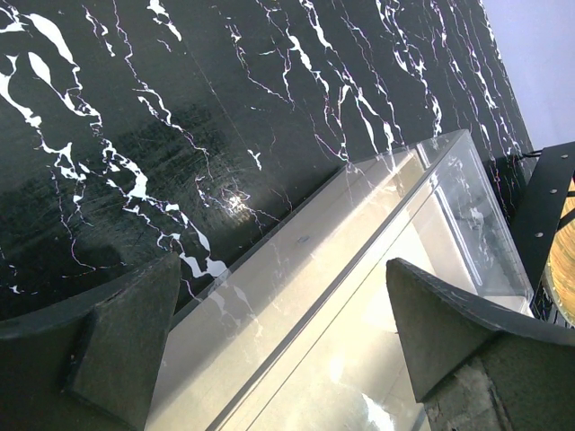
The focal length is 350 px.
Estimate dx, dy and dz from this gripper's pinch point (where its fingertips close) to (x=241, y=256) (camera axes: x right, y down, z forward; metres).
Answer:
(-0.029, 0.005, 0.080)

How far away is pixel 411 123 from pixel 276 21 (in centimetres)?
17.8

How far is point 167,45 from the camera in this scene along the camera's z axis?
0.693 feet

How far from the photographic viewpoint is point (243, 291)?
198mm

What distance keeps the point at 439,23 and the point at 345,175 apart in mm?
296

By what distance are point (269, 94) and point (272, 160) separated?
0.05 m

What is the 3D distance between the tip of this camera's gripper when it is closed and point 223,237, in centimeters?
8.4

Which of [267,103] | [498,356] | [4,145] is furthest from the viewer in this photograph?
[267,103]

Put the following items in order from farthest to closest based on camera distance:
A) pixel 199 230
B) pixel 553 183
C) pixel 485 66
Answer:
pixel 485 66, pixel 553 183, pixel 199 230

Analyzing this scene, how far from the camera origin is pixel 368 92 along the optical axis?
0.33 m

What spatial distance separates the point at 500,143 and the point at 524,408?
21.24 inches

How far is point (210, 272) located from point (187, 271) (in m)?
0.01

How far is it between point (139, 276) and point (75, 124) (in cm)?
11.2

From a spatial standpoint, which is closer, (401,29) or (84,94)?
(84,94)

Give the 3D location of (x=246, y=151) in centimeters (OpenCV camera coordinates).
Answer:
(-2.9, -4.6, 23.9)

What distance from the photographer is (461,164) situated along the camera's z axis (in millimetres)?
225

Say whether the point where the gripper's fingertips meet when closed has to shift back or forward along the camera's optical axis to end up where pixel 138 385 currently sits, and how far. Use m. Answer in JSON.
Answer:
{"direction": "back", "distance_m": 0.042}

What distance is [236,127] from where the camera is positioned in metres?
0.24

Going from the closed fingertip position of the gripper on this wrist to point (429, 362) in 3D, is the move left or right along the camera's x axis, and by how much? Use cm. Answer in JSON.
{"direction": "right", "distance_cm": 4.4}

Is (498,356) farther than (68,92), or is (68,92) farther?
(68,92)

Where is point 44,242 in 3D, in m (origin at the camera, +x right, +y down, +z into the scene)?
(-0.116, 0.011, 0.165)

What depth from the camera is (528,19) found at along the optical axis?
0.55 m

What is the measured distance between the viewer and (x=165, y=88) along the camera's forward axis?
8.19 inches

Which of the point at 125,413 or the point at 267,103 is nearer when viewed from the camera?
the point at 125,413

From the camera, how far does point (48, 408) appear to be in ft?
0.23

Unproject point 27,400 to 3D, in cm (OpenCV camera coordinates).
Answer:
(-4.9, 3.4, 6.5)

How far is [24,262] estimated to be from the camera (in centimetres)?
15.9
